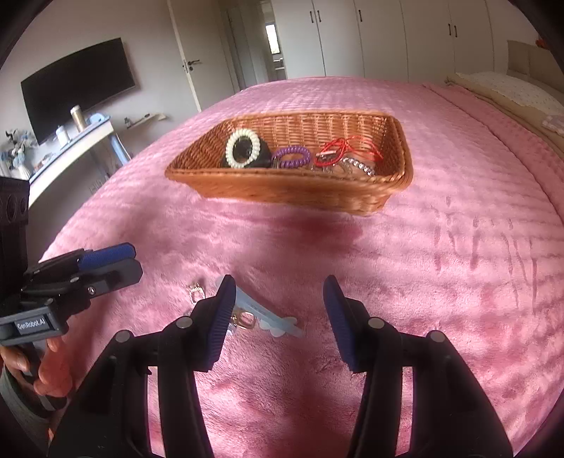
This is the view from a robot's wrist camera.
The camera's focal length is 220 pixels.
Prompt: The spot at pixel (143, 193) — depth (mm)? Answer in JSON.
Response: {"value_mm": 340}

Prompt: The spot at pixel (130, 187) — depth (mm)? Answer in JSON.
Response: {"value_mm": 380}

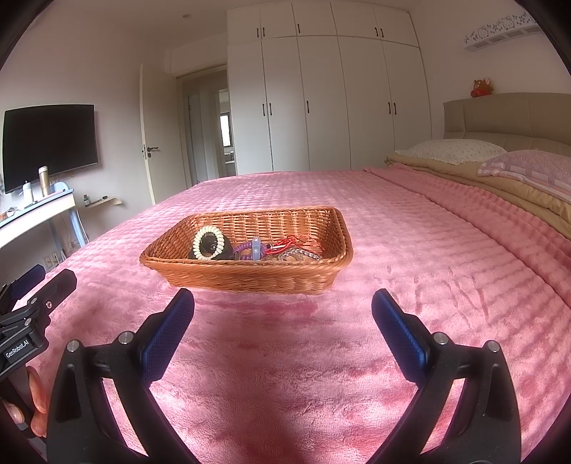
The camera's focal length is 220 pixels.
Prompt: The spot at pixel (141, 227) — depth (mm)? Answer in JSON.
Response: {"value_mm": 571}

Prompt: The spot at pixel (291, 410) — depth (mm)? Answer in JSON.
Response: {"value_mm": 126}

